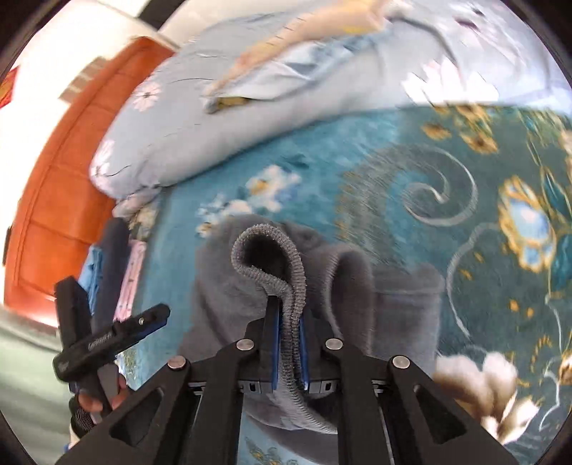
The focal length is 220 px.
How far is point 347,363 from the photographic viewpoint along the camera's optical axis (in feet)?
0.223

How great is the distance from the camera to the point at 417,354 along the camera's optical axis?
0.382 ft

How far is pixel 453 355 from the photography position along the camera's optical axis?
0.386 feet

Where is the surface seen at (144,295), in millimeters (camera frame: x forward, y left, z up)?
(463, 357, -125)

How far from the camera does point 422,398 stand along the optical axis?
0.162ft

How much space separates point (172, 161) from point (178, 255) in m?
0.228

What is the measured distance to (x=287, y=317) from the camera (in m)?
0.105

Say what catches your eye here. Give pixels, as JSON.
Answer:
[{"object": "garment", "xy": [358, 286]}, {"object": "orange headboard", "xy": [61, 186]}]

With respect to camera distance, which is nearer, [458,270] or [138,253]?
[458,270]

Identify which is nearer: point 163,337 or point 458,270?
point 458,270

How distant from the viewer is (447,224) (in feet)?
0.501

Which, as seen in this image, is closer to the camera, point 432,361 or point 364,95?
point 432,361

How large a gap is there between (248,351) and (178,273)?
1.200 feet

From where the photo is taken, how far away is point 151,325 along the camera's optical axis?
0.201m

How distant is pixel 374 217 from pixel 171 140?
51.8cm

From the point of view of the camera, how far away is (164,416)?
0.136 feet

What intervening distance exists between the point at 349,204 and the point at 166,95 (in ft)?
2.832

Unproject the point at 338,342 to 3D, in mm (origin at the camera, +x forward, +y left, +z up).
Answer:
(80, -21, -39)
